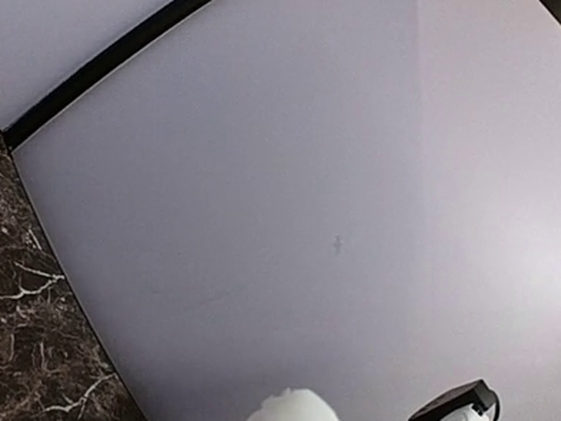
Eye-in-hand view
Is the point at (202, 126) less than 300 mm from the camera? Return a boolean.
False
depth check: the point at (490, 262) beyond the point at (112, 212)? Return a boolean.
False
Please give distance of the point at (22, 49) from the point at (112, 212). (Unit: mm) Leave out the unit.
319
